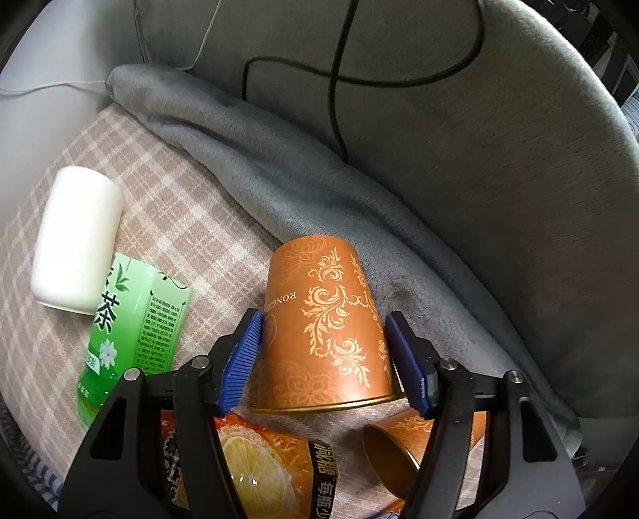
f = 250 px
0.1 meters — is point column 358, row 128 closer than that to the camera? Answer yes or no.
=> no
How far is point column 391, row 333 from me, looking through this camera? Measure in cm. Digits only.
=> 9.9
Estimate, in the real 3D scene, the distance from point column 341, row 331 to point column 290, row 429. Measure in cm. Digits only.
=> 10.2
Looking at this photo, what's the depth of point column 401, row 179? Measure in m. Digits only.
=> 0.196
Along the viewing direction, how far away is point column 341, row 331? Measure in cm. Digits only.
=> 9.1
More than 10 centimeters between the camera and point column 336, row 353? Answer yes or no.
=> no
